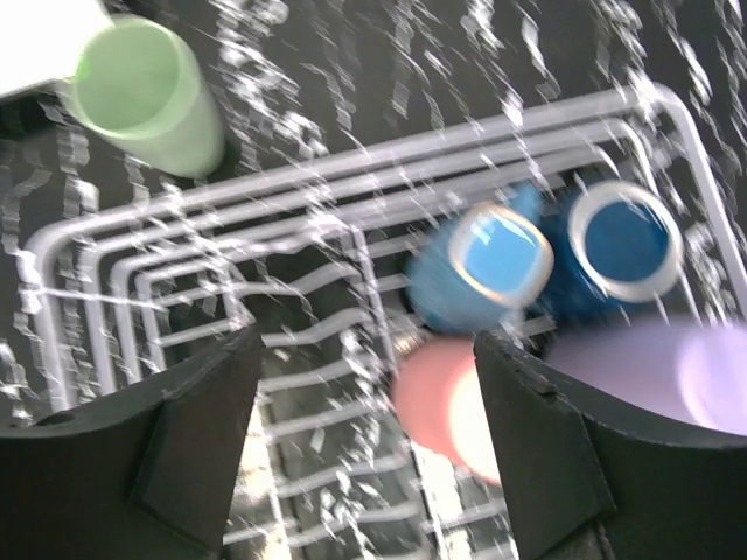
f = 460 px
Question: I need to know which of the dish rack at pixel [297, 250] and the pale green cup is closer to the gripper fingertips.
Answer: the dish rack

